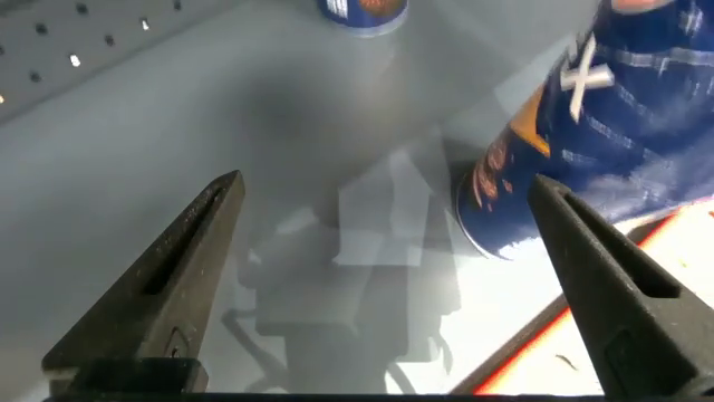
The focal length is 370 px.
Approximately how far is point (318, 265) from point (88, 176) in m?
0.144

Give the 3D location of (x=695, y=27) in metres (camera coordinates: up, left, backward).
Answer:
(0.036, -0.069, -0.074)

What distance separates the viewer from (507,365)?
176 millimetres

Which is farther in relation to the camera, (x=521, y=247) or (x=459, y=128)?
(x=459, y=128)

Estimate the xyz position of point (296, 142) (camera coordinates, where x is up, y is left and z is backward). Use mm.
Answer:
(37, 36, -214)

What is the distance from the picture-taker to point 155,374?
0.062 m

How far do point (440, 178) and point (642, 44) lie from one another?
0.129 meters

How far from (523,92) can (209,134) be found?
202 mm

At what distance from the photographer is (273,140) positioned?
8.46 inches

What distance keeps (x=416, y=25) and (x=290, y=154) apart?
12.8cm

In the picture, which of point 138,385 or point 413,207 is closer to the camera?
point 138,385

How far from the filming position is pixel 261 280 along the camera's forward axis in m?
0.188

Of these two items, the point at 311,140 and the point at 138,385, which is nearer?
the point at 138,385

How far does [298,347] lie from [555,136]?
14.4 cm

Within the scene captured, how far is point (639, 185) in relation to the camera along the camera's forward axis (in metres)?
0.103

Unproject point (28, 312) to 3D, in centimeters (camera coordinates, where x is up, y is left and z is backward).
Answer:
(-5.4, 16.8, -18.2)

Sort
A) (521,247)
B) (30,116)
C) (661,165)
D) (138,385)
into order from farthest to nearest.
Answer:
(30,116) → (521,247) → (661,165) → (138,385)

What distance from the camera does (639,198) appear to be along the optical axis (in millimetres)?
107

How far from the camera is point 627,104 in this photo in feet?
0.299

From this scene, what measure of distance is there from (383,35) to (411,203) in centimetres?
12.0

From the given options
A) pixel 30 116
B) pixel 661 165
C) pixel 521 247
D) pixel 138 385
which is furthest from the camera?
pixel 30 116

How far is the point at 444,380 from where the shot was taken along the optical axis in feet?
0.569

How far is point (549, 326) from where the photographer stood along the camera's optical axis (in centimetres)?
18.2
